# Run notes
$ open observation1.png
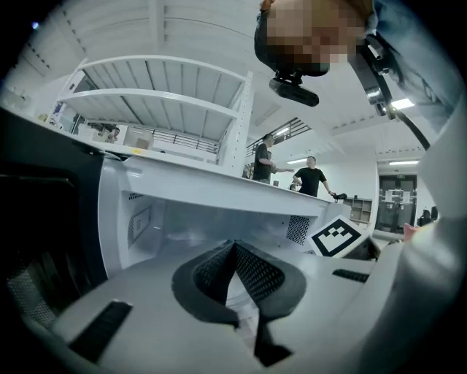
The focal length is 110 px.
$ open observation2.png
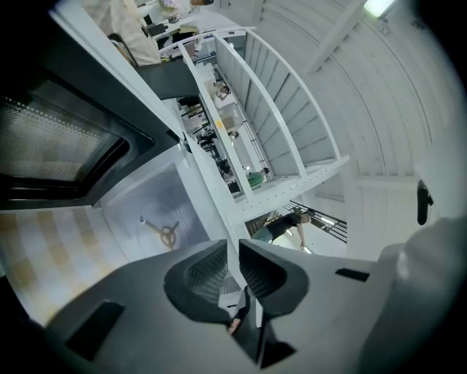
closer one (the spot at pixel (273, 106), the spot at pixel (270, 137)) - The spot at pixel (273, 106).
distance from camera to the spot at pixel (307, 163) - 1.124 m.
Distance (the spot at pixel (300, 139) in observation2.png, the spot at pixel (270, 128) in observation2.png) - 0.481 m.
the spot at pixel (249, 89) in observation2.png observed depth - 0.845 m.
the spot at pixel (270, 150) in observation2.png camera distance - 1.053 m.
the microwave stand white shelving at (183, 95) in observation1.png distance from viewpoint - 0.567 m.
